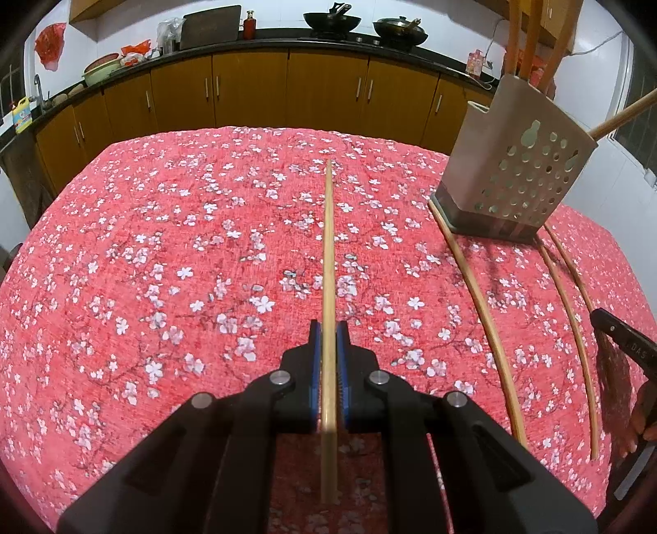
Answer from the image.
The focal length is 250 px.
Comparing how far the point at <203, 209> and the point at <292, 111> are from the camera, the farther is the point at <292, 111>.
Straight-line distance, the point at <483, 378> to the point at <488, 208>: 13.7 centimetres.
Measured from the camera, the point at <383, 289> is 15.0 centimetres away.
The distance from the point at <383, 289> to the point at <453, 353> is 5.8 centimetres.
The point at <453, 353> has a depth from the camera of 12.7 centimetres.
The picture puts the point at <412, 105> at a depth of 104.9 centimetres.
